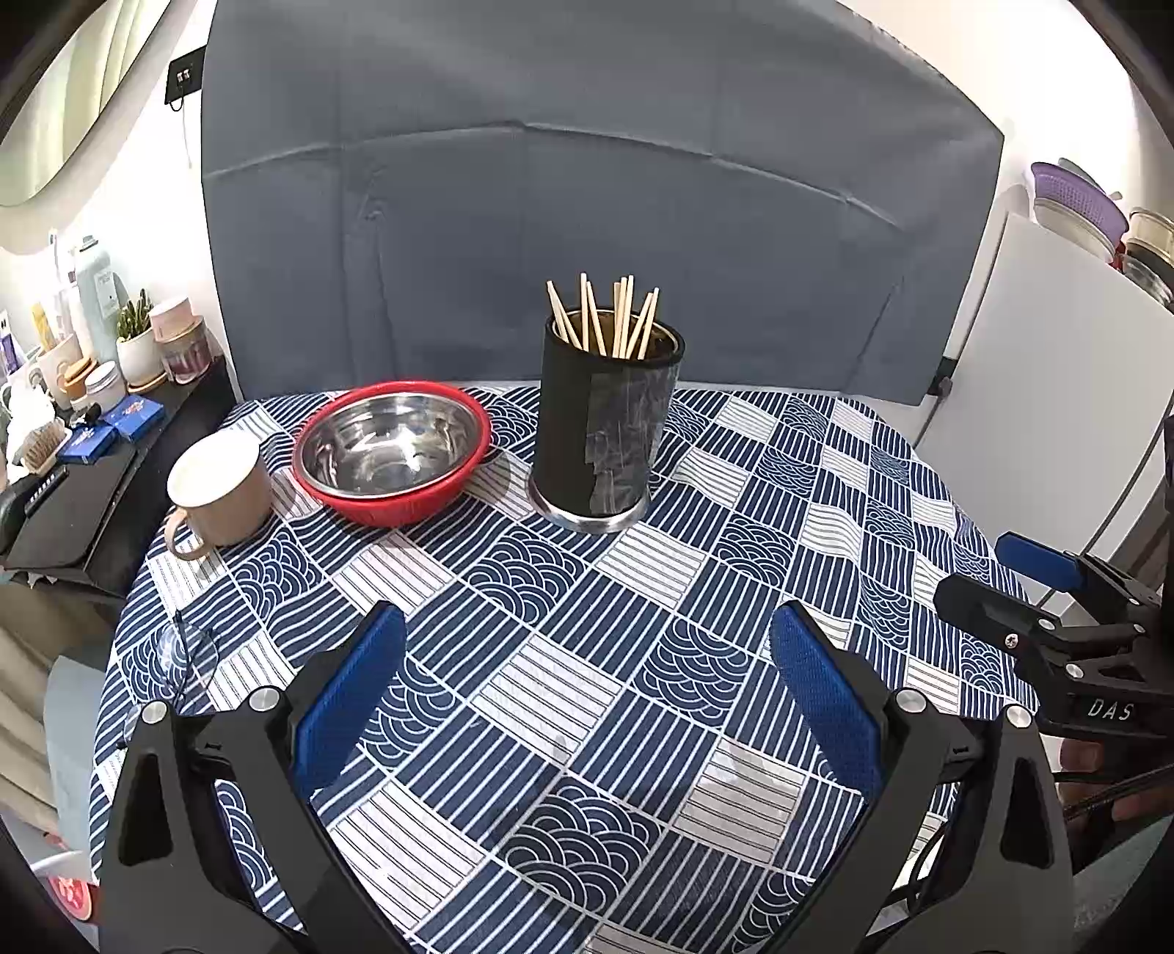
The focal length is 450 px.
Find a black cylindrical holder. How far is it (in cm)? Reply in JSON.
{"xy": [601, 409], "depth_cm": 31.5}
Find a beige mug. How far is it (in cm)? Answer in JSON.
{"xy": [218, 485], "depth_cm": 27.8}
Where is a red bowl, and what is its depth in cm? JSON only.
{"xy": [401, 508], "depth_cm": 31.9}
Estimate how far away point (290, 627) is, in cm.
26.9
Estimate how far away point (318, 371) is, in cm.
48.3
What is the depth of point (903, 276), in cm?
53.2
